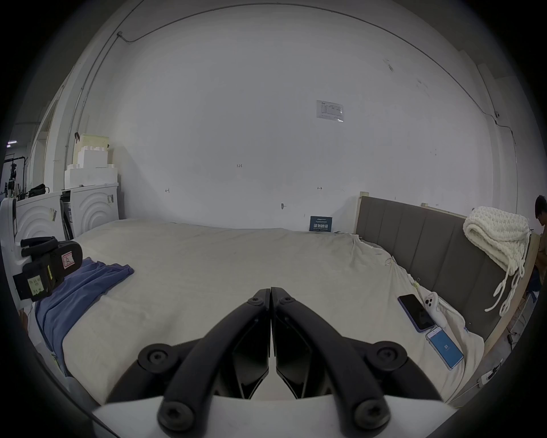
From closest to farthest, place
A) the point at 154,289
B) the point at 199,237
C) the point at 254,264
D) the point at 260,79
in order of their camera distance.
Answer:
the point at 154,289 → the point at 254,264 → the point at 199,237 → the point at 260,79

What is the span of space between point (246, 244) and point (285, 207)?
1.559 ft

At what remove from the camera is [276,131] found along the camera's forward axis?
3.540 ft

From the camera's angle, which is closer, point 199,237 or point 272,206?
point 199,237

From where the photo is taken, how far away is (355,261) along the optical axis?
666 mm

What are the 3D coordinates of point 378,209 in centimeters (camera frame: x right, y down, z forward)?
(62.4, -6.2, 84.1)

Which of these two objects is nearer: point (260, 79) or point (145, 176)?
point (260, 79)

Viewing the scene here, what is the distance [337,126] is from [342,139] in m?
0.114

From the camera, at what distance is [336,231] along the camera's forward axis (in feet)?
3.866

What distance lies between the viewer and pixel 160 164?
1126mm

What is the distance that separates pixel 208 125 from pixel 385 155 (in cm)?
146.7

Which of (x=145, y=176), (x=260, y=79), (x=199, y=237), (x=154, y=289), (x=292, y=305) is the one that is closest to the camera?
(x=292, y=305)

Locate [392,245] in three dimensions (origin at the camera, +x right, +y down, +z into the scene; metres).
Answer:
(0.595, 0.128, 0.668)

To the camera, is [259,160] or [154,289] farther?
[259,160]

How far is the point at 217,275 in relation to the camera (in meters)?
0.538

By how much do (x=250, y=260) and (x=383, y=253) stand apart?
63.6cm

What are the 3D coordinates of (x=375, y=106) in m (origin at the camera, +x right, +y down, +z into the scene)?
(0.883, -0.982, 0.996)

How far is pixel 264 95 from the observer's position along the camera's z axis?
101.1 centimetres

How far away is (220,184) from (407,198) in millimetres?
1641

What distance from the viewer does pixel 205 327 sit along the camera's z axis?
0.312m

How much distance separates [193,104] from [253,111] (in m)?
0.539

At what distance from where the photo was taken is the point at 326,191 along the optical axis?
116.9 centimetres

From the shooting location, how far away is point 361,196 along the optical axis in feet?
3.568
